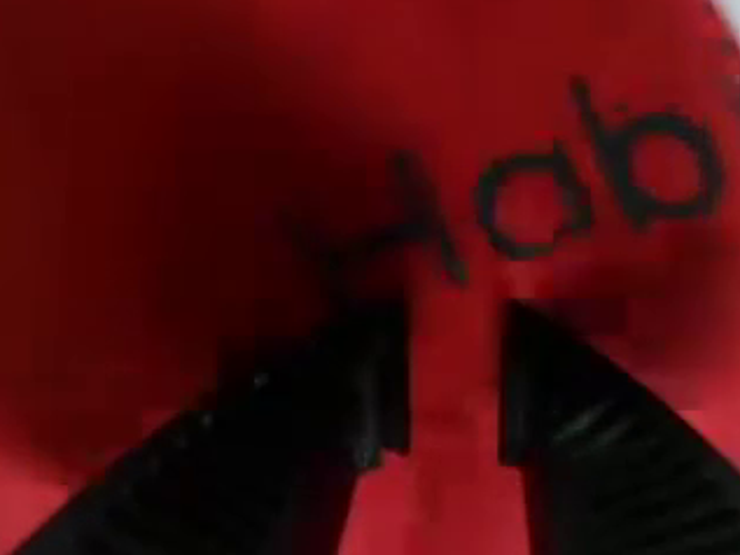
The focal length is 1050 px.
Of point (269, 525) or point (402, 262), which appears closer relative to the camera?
point (269, 525)

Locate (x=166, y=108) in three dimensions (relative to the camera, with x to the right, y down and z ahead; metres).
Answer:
(-0.025, -0.021, 0.130)

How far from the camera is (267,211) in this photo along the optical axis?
136 mm

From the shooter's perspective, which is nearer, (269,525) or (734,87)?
(269,525)

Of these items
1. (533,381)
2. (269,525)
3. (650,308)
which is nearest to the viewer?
(269,525)

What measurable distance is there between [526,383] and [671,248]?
35 mm

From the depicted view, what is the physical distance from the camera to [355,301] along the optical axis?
0.465 feet

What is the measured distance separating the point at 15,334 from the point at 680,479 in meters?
0.082

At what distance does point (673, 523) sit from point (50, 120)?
0.277 ft

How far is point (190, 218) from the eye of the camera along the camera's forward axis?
0.443 feet

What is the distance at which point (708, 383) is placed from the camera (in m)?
0.150

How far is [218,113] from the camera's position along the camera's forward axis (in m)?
0.131

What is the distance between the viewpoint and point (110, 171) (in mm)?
132

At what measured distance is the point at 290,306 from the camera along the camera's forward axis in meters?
0.141

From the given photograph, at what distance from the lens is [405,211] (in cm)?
13.9

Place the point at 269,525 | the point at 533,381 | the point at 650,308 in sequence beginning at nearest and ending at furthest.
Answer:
the point at 269,525, the point at 533,381, the point at 650,308

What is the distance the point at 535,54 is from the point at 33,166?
0.064 metres

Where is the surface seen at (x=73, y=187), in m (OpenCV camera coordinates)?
(-0.036, -0.011, 0.132)

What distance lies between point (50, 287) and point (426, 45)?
56mm

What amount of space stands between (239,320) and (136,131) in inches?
1.09

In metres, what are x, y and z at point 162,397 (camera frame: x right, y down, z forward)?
(-0.027, 0.015, 0.141)

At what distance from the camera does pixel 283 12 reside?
12.8 cm
